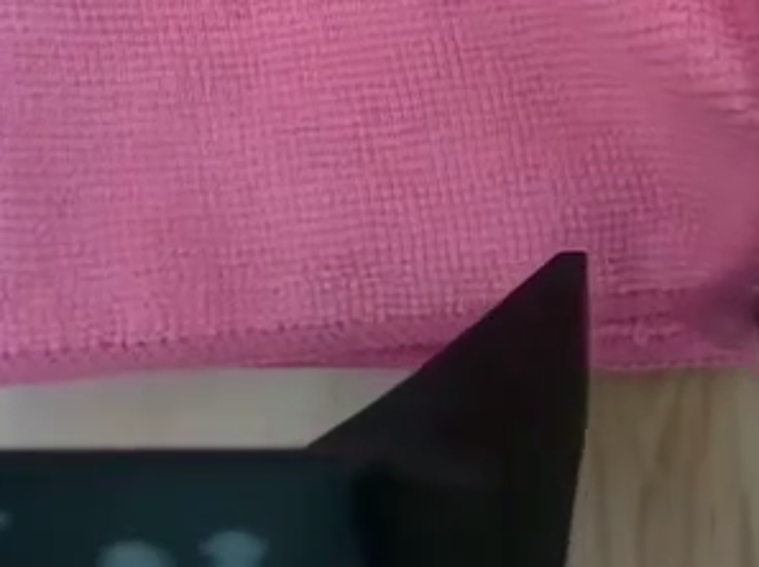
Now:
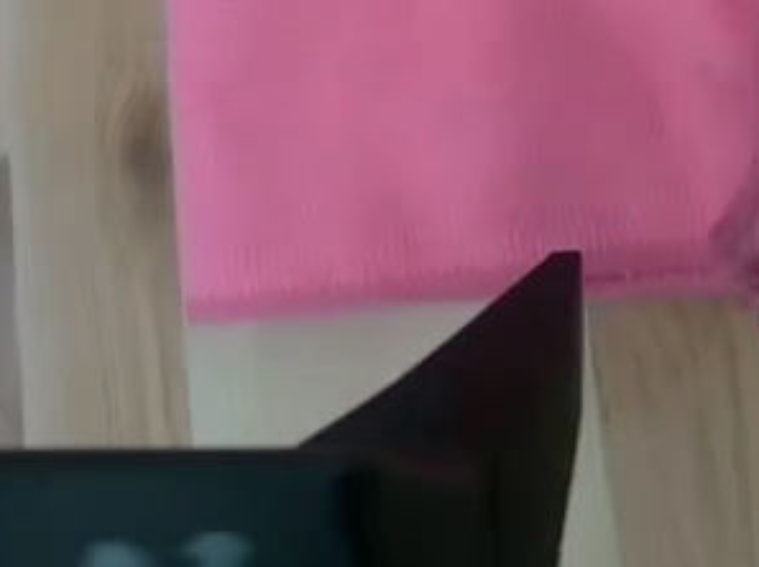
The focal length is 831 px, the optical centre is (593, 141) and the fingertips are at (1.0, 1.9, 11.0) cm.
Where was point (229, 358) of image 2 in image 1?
out of view
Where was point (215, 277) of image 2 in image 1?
out of view
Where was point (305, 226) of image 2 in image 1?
[87, 269]
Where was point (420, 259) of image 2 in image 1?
[234, 316]
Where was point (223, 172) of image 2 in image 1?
out of view
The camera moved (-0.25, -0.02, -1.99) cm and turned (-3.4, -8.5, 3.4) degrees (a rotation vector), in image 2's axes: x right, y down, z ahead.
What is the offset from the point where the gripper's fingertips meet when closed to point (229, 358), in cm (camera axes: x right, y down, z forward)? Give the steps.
In image 1: out of view, so can't triangulate
Depth by eye ≈ 17.0 cm
Right of the camera = (x - centre x) · depth / focal length = (229 - 593) · 17.0 / 831 = -7.4 cm
Down from the camera = (y - centre y) · depth / focal length = (358 - 141) · 17.0 / 831 = 4.4 cm
From the fingertips = (right, down, depth) - fingertips = (-7.4, 4.4, 17.0) - (1.0, 1.9, 11.0) = (-8.4, 2.5, 6.0) cm
If I closed now, would that point be between the fingertips? no
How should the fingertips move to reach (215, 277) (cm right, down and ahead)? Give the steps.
In image 1: out of view, so can't triangulate
Depth by eye ≈ 16.3 cm
Right of the camera = (x - centre x) · depth / focal length = (215 - 593) · 16.3 / 831 = -7.4 cm
Down from the camera = (y - centre y) · depth / focal length = (277 - 141) · 16.3 / 831 = 2.7 cm
From the fingertips = (right, down, depth) - fingertips = (-7.4, 2.7, 16.3) - (1.0, 1.9, 11.0) = (-8.4, 0.8, 5.3) cm
If I closed now, would that point be between the fingertips? no
